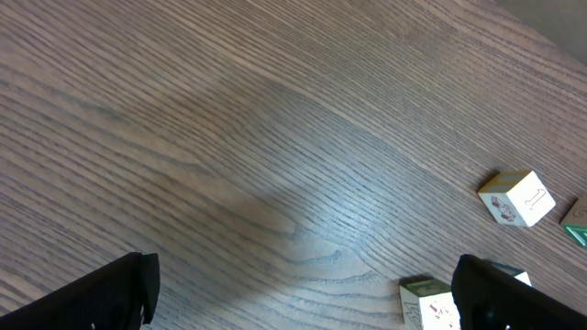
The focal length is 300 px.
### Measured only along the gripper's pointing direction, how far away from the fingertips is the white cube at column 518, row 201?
11.0 centimeters.

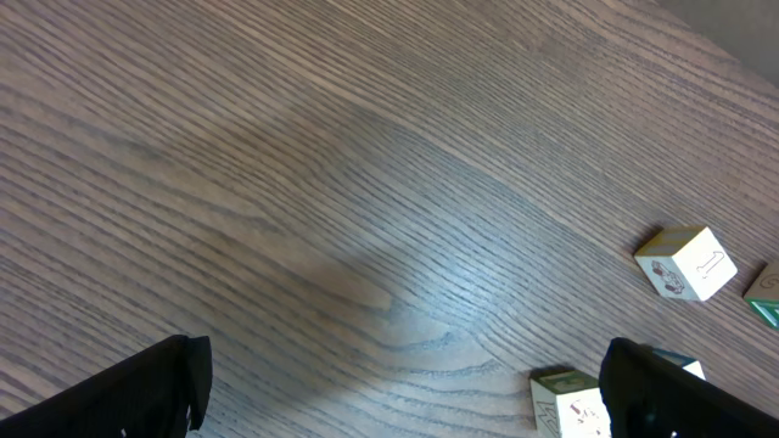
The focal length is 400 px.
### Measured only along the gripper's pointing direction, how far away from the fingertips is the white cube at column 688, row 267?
11.0 centimeters.

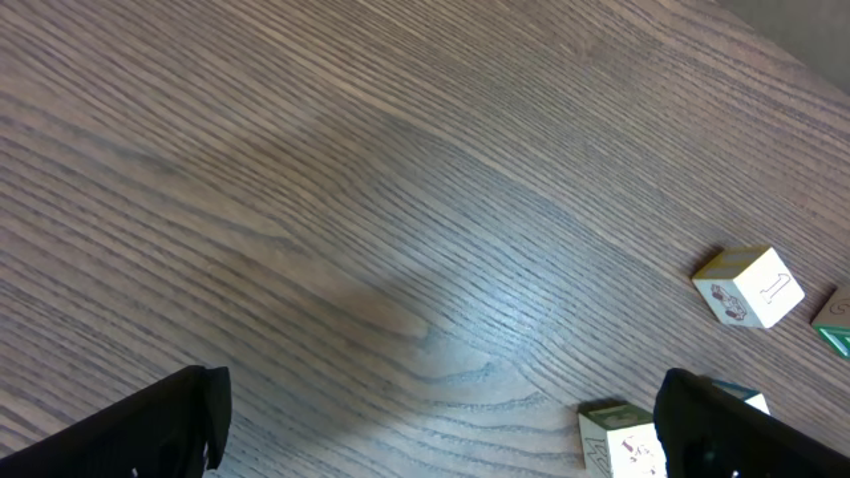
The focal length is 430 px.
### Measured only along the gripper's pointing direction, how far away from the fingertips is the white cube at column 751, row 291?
11.0 centimeters.

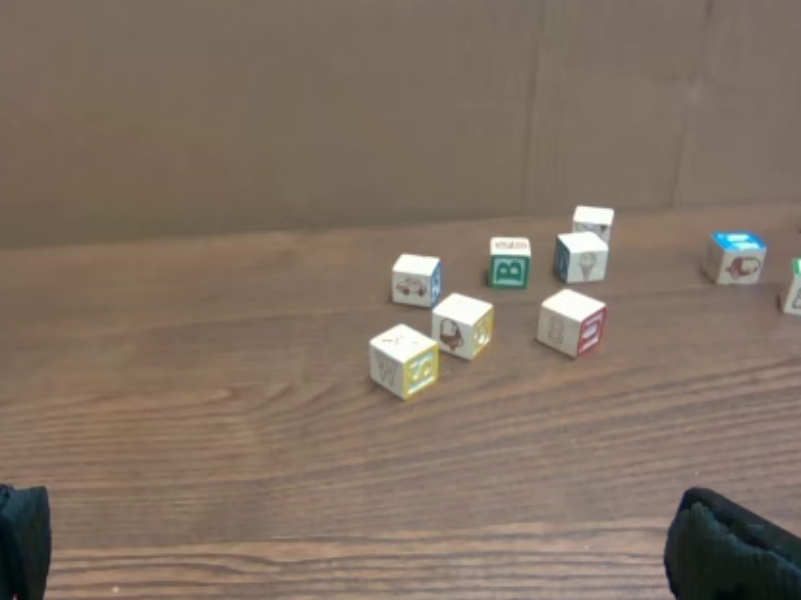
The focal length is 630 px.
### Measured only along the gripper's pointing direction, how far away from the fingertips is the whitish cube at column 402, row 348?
26.0 centimeters.

